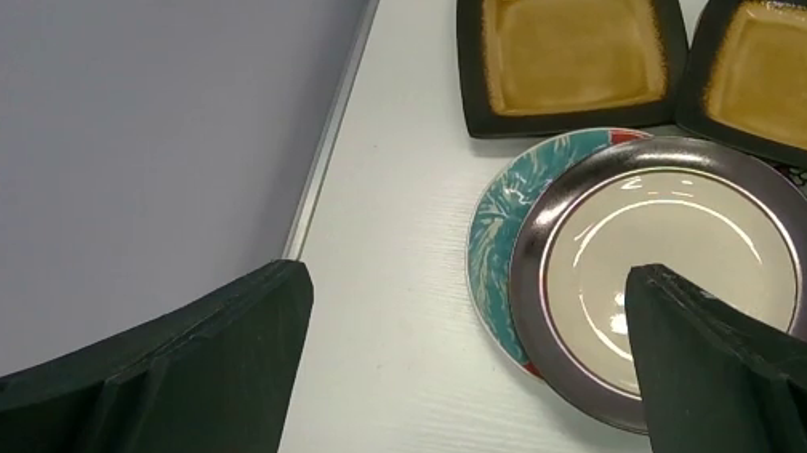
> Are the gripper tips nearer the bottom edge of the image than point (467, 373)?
No.
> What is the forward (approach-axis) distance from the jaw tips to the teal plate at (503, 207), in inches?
9.2 inches.
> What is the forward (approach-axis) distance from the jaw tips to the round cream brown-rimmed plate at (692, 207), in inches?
8.4 inches.
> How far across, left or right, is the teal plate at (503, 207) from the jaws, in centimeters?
1.6 centimeters right.
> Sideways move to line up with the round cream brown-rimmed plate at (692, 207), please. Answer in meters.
0.156 meters right.
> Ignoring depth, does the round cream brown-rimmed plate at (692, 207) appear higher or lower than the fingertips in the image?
Higher.
